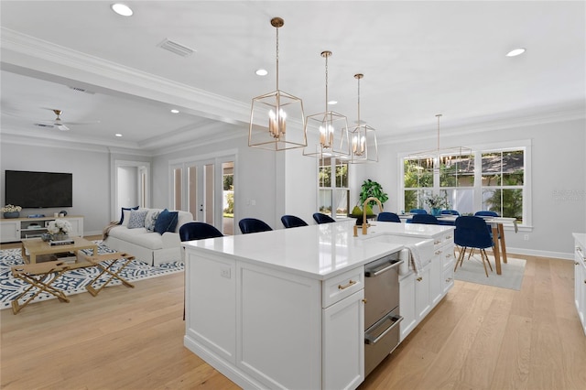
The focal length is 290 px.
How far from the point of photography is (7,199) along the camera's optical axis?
7.11 meters

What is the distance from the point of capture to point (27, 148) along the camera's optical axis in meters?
7.45

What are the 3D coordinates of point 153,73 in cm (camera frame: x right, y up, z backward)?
(-173, 150, -363)

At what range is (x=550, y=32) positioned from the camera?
2.75 metres

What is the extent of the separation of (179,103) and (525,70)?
4.46m

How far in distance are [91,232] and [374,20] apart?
30.1ft

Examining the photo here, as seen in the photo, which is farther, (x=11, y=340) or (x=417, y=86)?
(x=417, y=86)

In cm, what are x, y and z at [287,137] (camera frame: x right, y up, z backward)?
(-11, 110, -566)

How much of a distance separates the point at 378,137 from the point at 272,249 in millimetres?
6301

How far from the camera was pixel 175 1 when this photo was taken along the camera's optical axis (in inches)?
89.8

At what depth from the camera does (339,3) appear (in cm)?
232

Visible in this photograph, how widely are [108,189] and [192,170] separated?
9.66 feet

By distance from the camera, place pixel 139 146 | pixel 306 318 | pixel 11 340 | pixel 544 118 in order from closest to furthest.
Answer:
pixel 306 318
pixel 11 340
pixel 544 118
pixel 139 146

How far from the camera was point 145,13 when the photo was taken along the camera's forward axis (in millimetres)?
2426

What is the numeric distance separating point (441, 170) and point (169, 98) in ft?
19.7

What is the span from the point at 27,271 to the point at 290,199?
3.87 metres

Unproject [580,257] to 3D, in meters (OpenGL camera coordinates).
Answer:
(2.59, -0.57, -2.65)

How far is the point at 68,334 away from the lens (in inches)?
102

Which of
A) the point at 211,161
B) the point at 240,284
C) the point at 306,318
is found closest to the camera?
the point at 306,318

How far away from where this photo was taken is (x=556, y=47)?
303 cm

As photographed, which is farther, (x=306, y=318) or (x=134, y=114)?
(x=134, y=114)

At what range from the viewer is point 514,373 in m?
2.02

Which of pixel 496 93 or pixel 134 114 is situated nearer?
pixel 496 93
